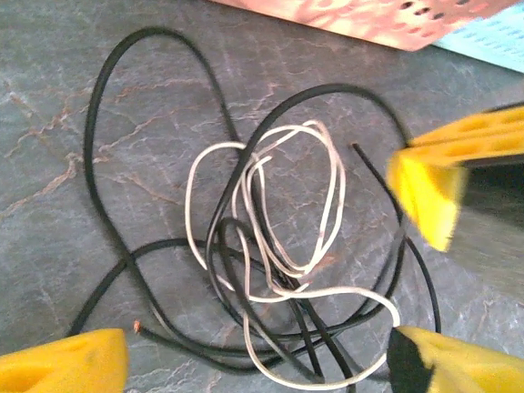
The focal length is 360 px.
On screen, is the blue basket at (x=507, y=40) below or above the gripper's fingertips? above
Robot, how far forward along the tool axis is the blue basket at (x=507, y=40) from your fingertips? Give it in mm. approximately 233 millimetres
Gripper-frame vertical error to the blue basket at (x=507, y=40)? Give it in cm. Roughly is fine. up 7 centimetres
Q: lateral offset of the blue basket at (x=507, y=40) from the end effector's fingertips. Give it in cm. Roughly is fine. right 19 centimetres
